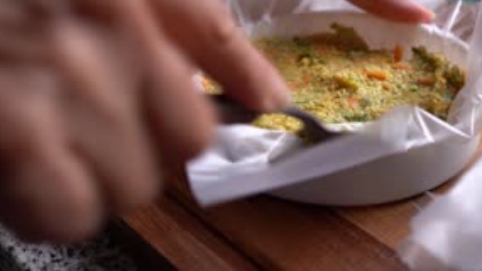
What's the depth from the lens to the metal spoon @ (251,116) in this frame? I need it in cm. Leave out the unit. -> 45.5
